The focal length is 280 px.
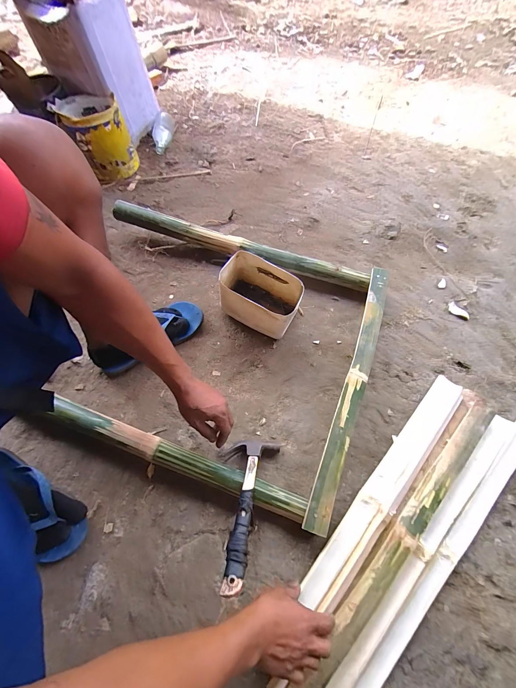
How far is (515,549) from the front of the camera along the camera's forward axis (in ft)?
1.677

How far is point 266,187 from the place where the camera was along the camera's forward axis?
0.913 m

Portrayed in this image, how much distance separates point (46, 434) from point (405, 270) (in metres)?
0.993

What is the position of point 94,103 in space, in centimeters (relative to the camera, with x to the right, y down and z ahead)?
(-52.0, -76.6, 90.1)

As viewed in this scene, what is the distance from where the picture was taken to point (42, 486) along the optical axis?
54.5cm

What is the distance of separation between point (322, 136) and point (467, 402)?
1006 mm

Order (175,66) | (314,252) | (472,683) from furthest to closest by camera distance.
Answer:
(175,66)
(314,252)
(472,683)

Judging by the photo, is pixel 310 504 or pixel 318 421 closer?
pixel 310 504

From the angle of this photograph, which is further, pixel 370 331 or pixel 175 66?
pixel 175 66

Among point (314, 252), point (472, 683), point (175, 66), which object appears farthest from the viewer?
point (175, 66)

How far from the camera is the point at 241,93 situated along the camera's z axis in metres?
1.153

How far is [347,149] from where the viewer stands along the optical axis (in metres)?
1.008

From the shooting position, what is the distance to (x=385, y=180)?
0.931m

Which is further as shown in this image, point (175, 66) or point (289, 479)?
point (175, 66)

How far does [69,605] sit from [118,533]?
0.128 m

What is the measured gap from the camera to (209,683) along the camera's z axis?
289mm

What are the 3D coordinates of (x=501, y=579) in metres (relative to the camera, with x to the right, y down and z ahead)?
(0.430, 0.417, 0.500)

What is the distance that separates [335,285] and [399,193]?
0.444 meters

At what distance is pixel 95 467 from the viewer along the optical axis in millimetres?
601

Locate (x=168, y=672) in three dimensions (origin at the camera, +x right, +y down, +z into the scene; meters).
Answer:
(-0.085, 0.312, 0.268)

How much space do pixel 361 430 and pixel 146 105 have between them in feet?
4.228

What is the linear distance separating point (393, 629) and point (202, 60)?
2125 millimetres

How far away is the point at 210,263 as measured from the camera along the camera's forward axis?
0.778 meters
